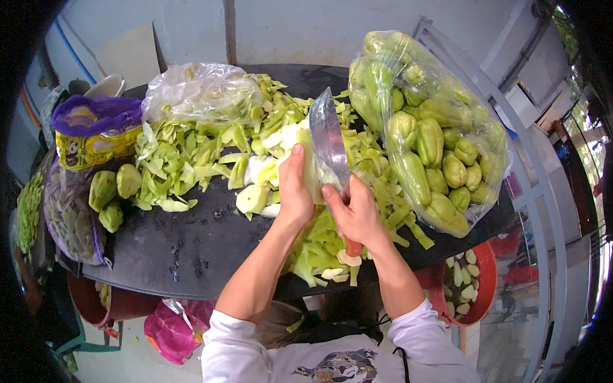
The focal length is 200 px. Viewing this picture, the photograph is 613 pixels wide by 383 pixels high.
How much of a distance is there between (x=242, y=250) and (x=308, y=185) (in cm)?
20.1

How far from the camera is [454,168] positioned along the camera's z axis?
1.330 ft

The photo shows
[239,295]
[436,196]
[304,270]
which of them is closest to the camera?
[239,295]

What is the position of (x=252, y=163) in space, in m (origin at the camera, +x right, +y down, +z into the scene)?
(-0.125, -0.064, 0.453)

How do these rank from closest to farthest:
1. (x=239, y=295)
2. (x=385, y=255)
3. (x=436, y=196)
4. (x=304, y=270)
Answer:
(x=239, y=295) < (x=385, y=255) < (x=304, y=270) < (x=436, y=196)

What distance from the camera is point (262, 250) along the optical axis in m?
0.28

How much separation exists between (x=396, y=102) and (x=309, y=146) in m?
0.33

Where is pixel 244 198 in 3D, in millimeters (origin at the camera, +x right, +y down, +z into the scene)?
(-126, 14, 392)

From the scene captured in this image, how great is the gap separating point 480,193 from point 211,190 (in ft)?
2.40

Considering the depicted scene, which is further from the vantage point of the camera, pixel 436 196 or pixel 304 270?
pixel 436 196

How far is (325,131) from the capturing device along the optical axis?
27.2cm

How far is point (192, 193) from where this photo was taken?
0.40m

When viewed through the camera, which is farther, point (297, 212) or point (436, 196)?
point (436, 196)

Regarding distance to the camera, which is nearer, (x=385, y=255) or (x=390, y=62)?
(x=385, y=255)

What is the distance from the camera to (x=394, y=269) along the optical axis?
30.1 centimetres

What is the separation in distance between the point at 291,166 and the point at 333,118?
0.09 m

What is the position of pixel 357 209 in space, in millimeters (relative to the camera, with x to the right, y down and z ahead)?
(74, 26, 287)

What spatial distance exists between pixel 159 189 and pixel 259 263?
0.990 feet

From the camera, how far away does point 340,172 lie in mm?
296

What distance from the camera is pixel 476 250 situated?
2.526ft

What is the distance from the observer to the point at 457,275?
0.70m

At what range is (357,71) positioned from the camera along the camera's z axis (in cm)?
44.5

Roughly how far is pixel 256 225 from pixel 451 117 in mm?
564
